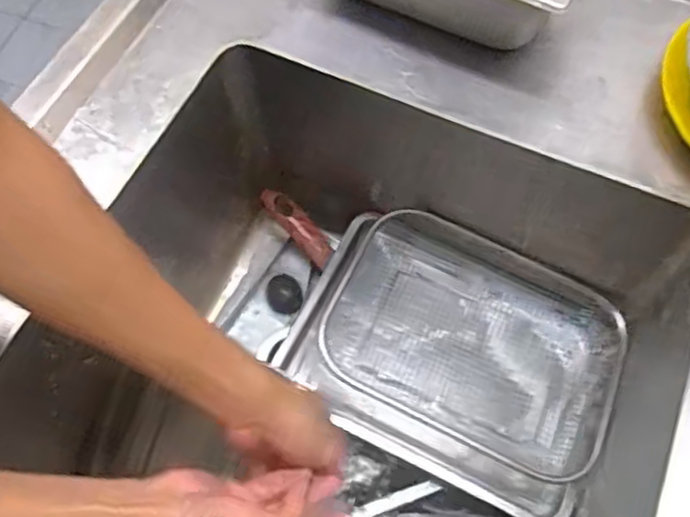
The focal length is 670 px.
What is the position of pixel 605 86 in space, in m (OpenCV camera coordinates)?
(0.236, -0.156, 0.590)

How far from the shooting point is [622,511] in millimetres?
648

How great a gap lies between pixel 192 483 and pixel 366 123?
1.160ft

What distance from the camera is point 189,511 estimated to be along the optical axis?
1.503 feet

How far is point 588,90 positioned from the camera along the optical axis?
0.589 metres

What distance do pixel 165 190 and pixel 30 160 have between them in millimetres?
533

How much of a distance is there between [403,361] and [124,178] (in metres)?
0.348

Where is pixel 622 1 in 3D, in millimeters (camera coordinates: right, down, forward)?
(270, -250, 629)

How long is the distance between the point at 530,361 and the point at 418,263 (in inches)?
6.48

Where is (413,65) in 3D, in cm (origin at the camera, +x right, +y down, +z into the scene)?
(6.2, -17.6, 60.0)

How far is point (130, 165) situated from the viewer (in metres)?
0.567

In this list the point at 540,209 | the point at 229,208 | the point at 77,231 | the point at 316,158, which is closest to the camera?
the point at 77,231

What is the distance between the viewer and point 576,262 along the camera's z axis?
2.258 feet

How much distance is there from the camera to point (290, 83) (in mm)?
639

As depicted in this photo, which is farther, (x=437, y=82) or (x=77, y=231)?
(x=437, y=82)

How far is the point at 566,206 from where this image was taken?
61.0 cm

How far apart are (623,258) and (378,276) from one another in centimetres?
26.5

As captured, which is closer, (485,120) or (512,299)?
(485,120)

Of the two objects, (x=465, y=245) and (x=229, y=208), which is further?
(x=229, y=208)

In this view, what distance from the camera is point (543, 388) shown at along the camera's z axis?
0.718 meters

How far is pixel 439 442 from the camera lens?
0.687 meters

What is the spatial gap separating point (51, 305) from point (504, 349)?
19.31 inches

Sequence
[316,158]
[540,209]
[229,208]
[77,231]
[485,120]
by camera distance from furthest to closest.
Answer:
[229,208] → [316,158] → [540,209] → [485,120] → [77,231]
